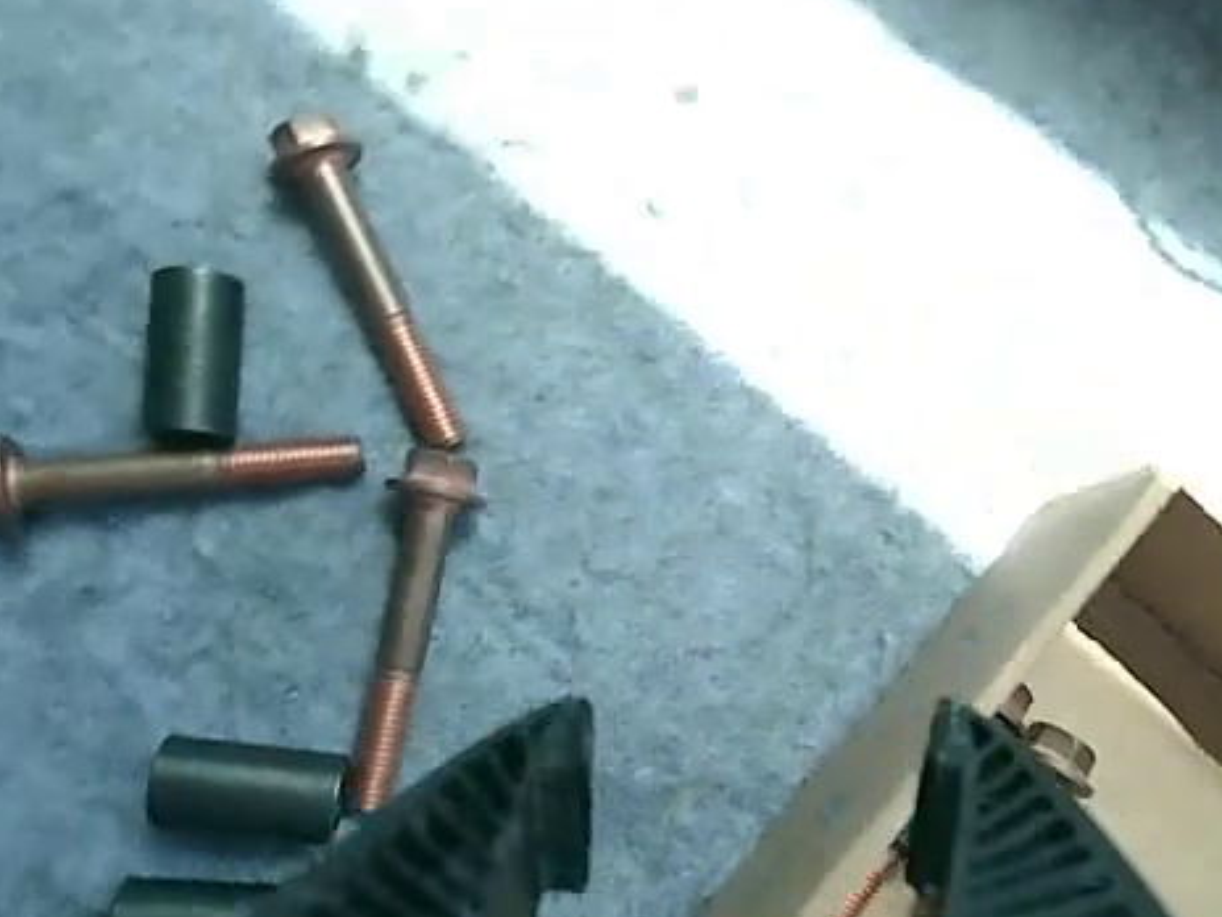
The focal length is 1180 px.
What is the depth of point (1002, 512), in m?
0.279
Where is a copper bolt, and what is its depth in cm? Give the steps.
Position in the image: (314, 146)
Edges: (297, 120), (465, 437)
Apparent size = √((465 − 297)² + (437 − 120)²) = 359 px
Real size ≈ 7.3 cm
Distance from the camera = focal length × real size / apparent size = 1180 × 7.3 / 359 = 24.0 cm
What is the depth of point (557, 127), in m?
0.273
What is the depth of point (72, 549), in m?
0.238
